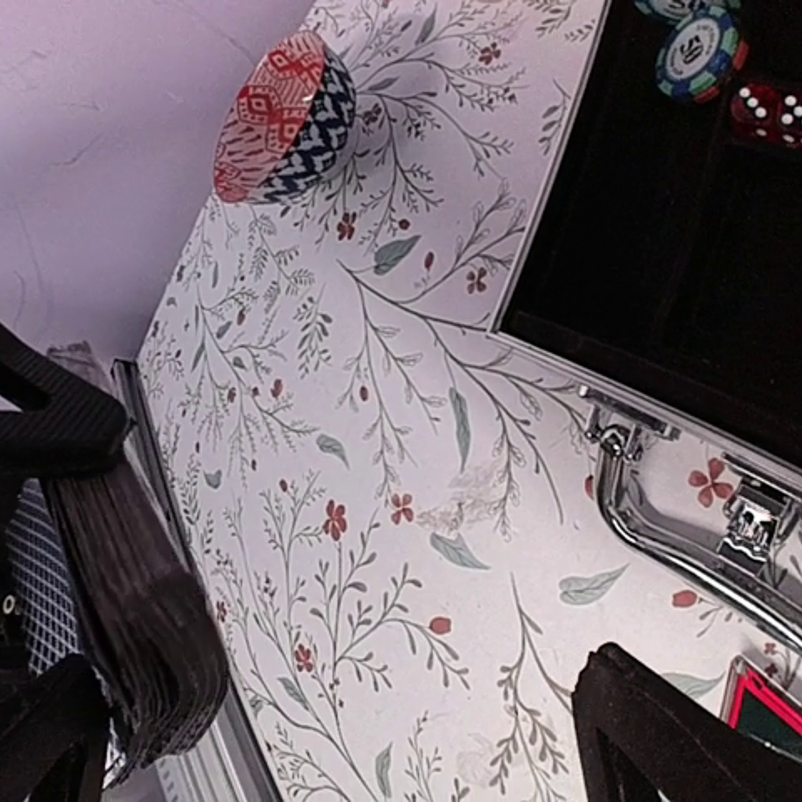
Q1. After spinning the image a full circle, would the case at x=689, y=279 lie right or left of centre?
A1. Right

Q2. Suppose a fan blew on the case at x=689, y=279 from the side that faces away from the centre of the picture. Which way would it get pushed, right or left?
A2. Left

